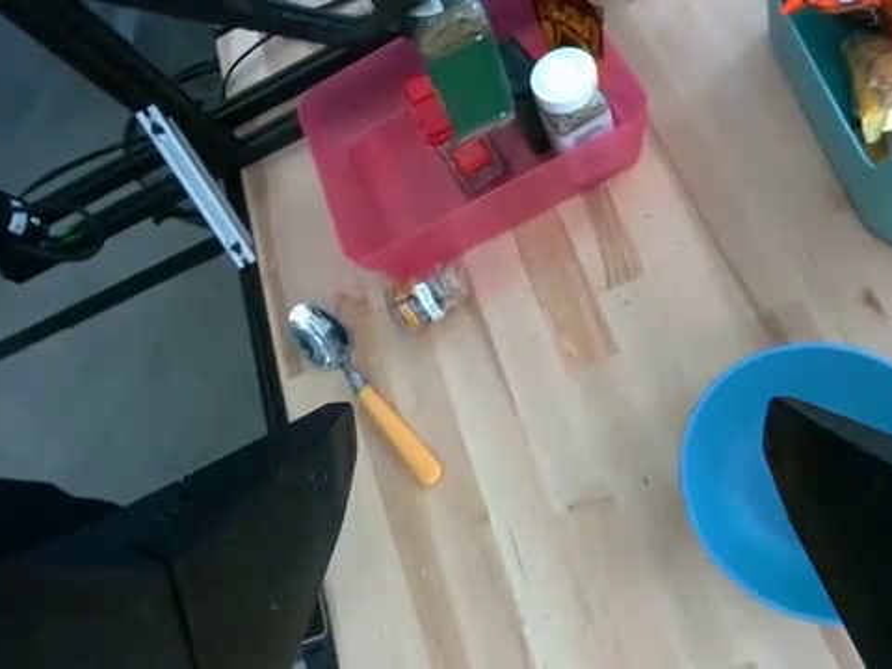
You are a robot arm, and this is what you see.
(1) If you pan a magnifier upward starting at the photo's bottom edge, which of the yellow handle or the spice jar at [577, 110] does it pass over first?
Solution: the yellow handle
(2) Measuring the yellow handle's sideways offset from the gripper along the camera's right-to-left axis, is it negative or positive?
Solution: positive
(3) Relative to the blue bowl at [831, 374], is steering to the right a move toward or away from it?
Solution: toward
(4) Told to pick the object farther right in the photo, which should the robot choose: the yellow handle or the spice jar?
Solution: the spice jar
